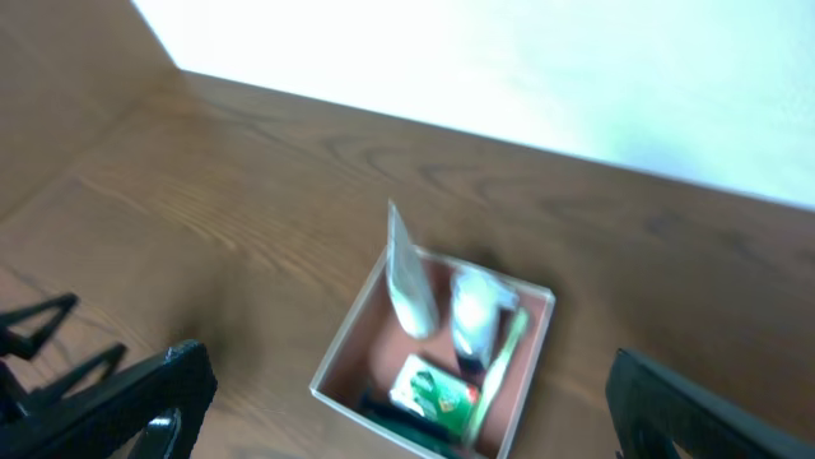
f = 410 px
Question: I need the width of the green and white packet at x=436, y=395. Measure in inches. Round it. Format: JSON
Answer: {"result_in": 2}

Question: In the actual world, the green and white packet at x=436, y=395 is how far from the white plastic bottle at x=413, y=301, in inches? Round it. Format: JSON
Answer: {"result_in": 5}

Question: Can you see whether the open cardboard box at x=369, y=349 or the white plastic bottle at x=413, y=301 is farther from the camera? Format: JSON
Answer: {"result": "open cardboard box"}

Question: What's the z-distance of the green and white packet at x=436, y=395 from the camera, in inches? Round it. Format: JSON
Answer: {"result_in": 18}

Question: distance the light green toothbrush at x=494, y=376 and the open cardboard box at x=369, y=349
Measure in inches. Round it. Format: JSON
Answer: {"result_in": 6}

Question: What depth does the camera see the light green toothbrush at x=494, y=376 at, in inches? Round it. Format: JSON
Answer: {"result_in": 18}

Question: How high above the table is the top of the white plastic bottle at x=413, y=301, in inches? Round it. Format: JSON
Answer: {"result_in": 8}

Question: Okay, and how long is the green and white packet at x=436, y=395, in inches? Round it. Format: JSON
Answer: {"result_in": 3}

